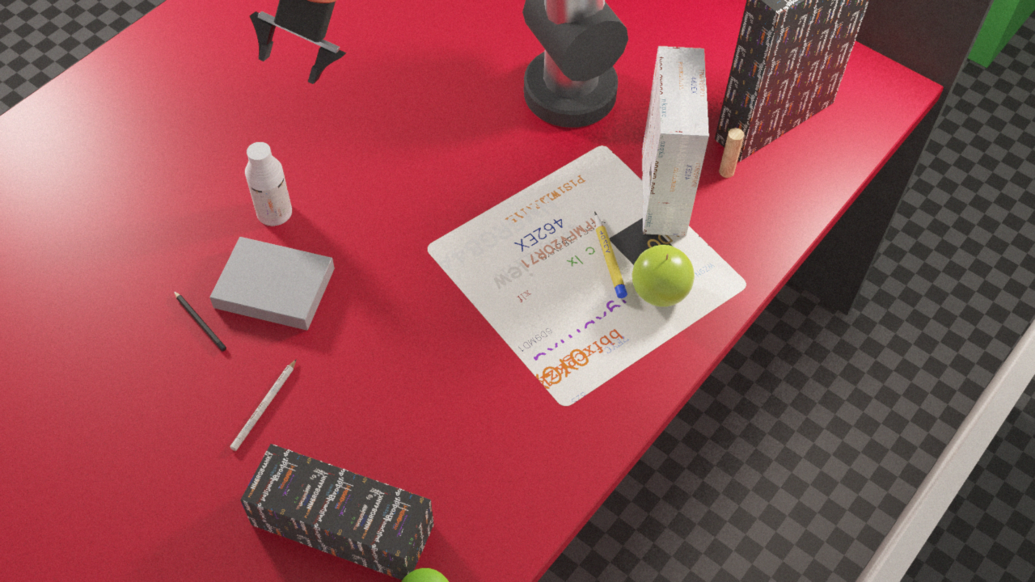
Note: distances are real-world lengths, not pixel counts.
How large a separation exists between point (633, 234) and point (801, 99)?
0.32 m

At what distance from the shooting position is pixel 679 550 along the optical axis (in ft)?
6.59

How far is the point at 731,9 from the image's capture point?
6.073 ft

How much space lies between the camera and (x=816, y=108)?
1714 millimetres

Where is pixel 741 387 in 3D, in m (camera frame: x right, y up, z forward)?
(0.419, -0.181, 2.188)

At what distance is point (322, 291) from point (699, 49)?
0.58 m

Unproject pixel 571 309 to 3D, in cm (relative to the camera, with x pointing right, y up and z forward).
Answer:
(7.0, -2.4, 153.1)

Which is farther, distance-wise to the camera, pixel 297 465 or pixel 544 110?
pixel 544 110

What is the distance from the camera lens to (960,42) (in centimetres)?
169.1

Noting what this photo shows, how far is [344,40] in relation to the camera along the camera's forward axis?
5.911 feet

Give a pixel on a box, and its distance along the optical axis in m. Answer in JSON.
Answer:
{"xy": [338, 512], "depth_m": 1.292}

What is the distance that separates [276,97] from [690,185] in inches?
25.19

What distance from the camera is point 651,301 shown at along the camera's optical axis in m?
1.50

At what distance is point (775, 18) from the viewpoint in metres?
1.45

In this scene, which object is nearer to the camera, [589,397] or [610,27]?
[589,397]

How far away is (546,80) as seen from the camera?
1.70m

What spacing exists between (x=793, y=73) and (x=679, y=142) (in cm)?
25.1

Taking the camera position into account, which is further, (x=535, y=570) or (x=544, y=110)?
(x=544, y=110)

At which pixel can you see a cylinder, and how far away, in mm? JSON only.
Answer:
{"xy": [731, 153], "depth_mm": 1616}
